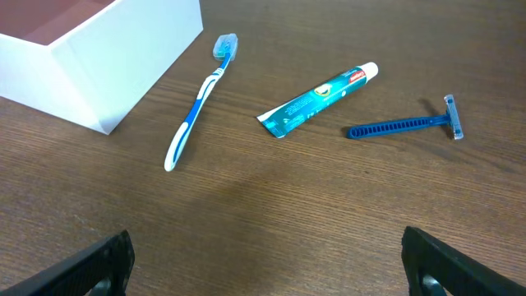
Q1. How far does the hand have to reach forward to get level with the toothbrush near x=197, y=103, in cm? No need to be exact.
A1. about 18 cm

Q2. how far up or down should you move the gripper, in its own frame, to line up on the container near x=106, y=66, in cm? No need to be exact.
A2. up by 4 cm

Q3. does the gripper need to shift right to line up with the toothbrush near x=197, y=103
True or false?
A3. false

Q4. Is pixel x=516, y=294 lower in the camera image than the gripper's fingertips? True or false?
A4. true

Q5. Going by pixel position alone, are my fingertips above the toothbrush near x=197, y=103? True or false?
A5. false

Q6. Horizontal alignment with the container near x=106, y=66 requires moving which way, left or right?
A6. left

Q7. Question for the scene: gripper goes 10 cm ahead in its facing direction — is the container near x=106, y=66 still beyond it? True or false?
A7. true

